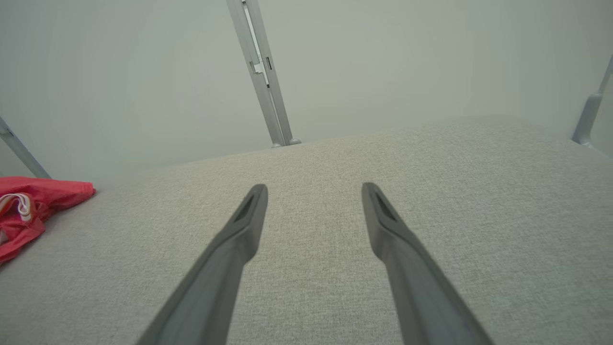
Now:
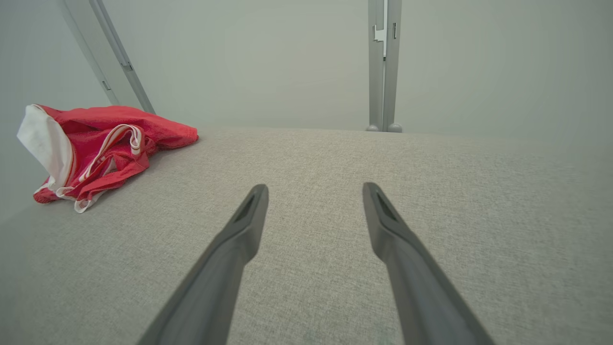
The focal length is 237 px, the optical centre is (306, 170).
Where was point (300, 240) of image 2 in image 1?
[187, 250]
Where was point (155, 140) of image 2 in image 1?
[47, 202]
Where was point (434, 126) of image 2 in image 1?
[323, 134]
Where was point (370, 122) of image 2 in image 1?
[273, 141]
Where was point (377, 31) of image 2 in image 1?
[255, 65]
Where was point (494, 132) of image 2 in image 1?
[367, 129]
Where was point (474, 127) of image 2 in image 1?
[352, 128]
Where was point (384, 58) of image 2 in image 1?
[268, 86]
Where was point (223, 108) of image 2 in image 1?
[128, 156]
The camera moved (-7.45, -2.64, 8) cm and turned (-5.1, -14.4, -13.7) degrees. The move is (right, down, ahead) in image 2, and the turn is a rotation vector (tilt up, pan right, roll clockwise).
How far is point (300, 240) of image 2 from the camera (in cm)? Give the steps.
Match in image 1: (187, 250)
Lens distortion: small
With the camera's turn undone = (187, 250) rotated by (5.1, 14.4, 13.7) degrees = (245, 201)
Disparity in x = 245 - 300 = -55 px
Pixels from centre = 245 - 306 = -61 px
Depth = (focal length · move right - pixels from centre · move ahead) / disparity = (237 · (-7.45) - (-61) · 8) / (-55) = (-1765.65 - (-488)) / (-55) = -1277.65 / (-55) = 23.2 cm
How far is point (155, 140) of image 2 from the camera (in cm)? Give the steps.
Match in image 1: (47, 202)
Lens distortion: too large to triangulate
Estimated depth ≈ 42.2 cm
